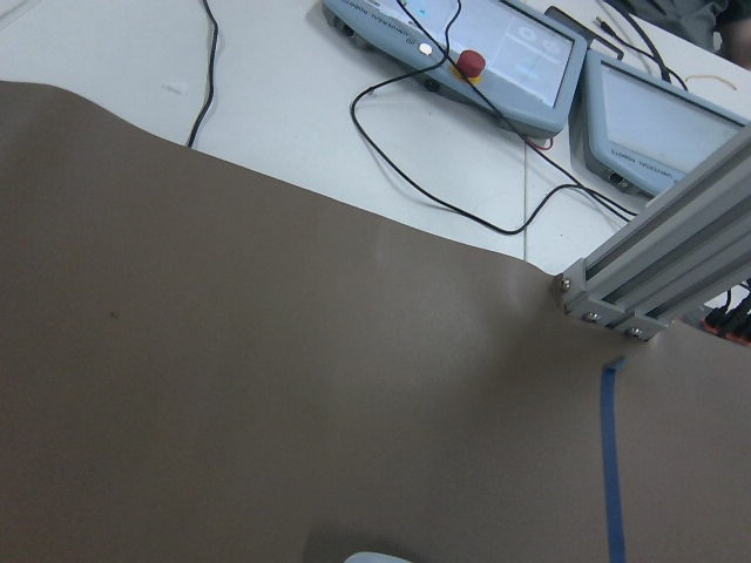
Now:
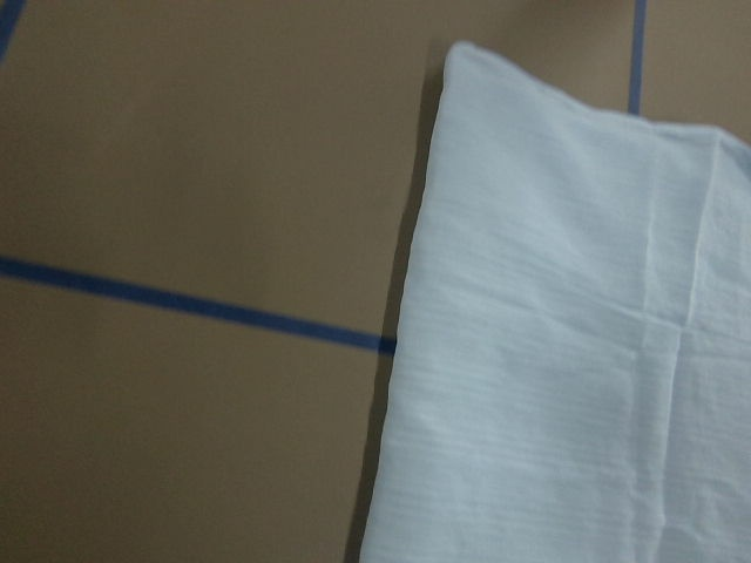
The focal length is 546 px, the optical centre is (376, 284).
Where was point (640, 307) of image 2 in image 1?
out of view
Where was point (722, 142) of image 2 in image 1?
out of view
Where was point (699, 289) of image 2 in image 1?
out of view
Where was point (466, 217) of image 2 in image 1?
out of view
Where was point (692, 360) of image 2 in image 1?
out of view
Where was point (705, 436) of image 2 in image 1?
out of view
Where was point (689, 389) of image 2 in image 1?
out of view
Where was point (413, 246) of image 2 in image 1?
out of view
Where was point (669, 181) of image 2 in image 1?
out of view
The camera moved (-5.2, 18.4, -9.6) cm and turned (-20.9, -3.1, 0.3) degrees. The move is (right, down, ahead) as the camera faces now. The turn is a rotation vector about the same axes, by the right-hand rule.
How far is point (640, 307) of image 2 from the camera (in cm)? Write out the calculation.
Match in image 1: out of view, so can't triangulate
Depth by eye ≈ 36.6 cm
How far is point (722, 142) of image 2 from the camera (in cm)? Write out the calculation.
Match in image 1: out of view, so can't triangulate
Depth by eye ≈ 41.5 cm
